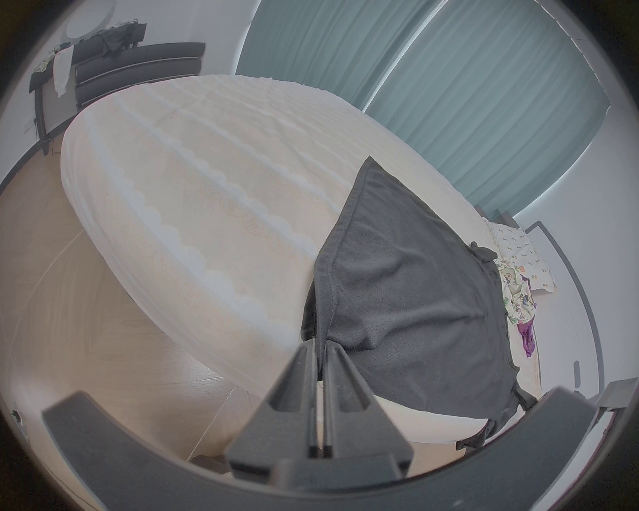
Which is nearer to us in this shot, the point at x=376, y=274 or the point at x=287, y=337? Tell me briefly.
The point at x=287, y=337, it seems.
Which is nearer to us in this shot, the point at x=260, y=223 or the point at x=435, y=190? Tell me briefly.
The point at x=260, y=223, it seems.
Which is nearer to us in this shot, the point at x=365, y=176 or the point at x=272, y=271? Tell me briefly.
The point at x=272, y=271, it seems.
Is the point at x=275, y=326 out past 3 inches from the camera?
yes
